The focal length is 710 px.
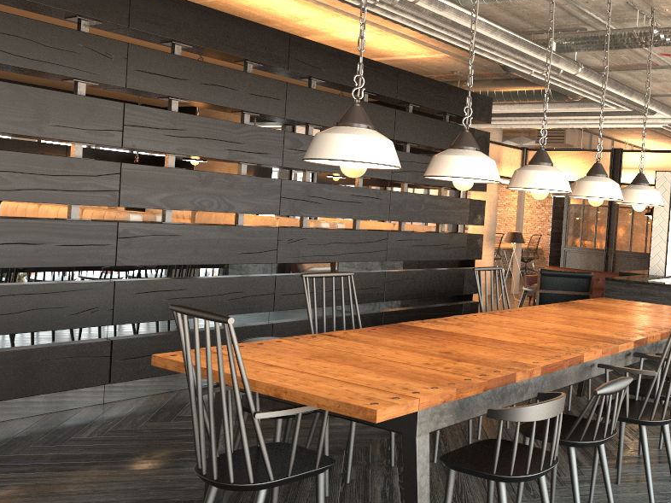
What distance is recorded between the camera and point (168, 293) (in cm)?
565

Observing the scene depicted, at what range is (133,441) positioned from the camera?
463cm

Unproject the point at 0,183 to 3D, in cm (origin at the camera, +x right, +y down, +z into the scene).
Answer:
(-179, -39, 493)

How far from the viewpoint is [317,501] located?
2.75 m

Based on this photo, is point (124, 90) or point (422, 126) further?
point (422, 126)

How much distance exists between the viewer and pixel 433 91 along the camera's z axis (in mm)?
7266

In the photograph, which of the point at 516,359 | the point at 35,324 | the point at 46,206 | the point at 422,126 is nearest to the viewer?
the point at 516,359

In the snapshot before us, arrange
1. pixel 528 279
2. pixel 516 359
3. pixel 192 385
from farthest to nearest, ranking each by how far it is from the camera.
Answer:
pixel 528 279
pixel 516 359
pixel 192 385

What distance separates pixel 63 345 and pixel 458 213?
12.7 feet

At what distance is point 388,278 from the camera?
7.06 metres

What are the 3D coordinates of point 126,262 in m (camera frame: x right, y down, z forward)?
(-1.28, 0.07, 5.44)

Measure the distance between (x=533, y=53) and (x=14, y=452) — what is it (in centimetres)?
410

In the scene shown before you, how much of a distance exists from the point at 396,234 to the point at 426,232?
0.43m

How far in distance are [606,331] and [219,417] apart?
1.98 m

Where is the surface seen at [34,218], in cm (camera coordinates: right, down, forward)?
(-171, -21, 521)

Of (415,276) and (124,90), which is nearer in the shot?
(124,90)

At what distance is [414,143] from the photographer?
7178 millimetres

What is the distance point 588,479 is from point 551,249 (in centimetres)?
1487

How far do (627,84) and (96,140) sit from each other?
5.51 m

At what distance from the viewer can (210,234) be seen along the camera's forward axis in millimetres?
5812

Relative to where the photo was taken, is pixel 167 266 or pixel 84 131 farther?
pixel 167 266

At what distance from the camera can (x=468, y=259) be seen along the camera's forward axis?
7.87m

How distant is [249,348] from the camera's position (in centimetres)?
322
